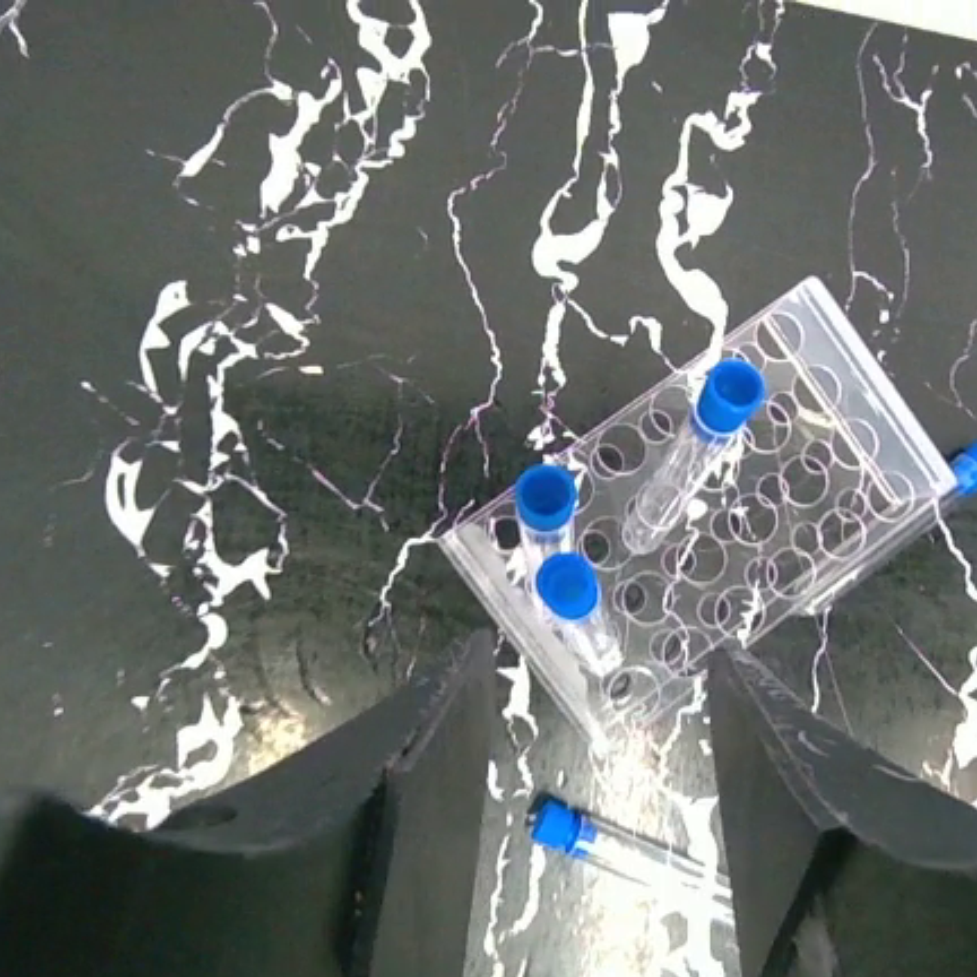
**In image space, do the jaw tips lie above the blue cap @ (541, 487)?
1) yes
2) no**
2)

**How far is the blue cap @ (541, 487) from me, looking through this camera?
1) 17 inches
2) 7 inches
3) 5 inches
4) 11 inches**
2)

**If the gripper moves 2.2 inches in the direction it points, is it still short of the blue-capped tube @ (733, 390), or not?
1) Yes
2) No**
1)

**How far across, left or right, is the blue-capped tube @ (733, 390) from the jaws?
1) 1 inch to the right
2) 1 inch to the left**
1)

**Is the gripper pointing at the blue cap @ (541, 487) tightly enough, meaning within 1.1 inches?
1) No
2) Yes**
2)

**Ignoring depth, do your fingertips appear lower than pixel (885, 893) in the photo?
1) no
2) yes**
1)

